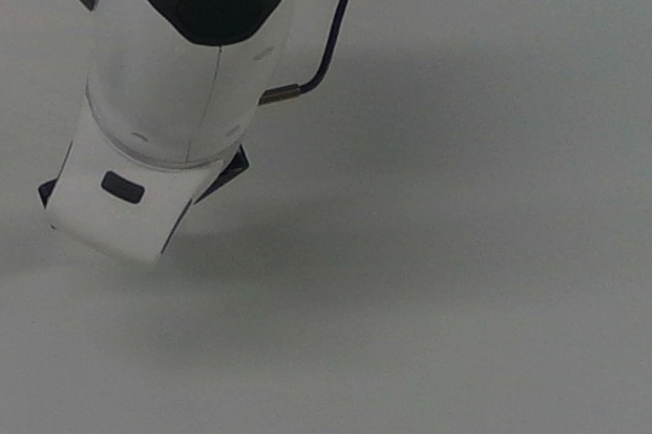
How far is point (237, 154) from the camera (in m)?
0.778
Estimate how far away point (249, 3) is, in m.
0.514
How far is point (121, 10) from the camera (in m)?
0.522
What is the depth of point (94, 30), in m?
0.567
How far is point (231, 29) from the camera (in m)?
0.515
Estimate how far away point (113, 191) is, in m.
0.636
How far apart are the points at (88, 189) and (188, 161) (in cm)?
5.3
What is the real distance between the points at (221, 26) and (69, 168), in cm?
14.9
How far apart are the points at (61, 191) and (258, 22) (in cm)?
16.0
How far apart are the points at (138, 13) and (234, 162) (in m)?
0.268
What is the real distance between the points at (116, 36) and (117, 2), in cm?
1.9
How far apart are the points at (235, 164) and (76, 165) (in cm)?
16.5
